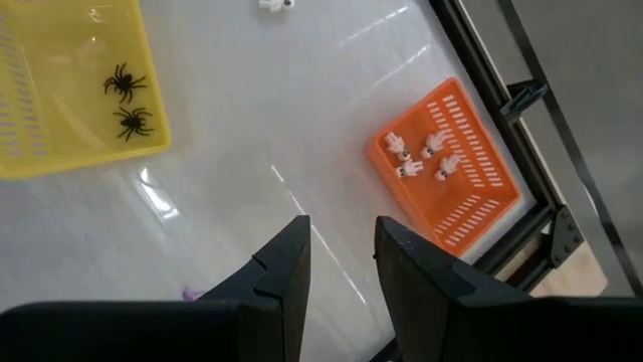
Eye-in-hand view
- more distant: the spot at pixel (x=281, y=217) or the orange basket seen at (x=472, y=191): the orange basket seen at (x=472, y=191)
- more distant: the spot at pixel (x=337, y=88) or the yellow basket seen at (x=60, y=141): the spot at pixel (x=337, y=88)
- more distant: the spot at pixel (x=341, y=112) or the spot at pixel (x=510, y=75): the spot at pixel (x=510, y=75)
